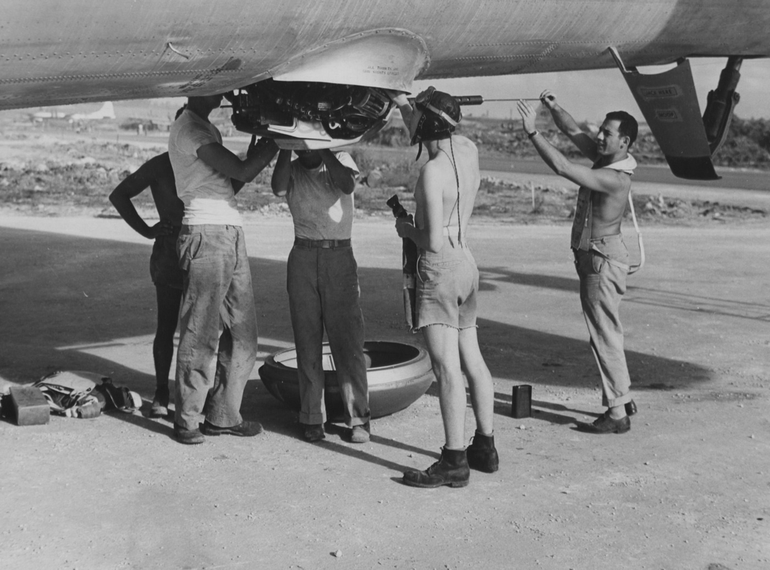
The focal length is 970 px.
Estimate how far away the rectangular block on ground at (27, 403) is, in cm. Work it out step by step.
Endpoints: (12, 405), (49, 405)
Actual size ≈ 23.6 cm
Size in pixels = 49 - 12 = 37 px
Distance from the camera = focal length · actual size / size in pixels = 970 · 23.6 / 37 = 618.7 cm
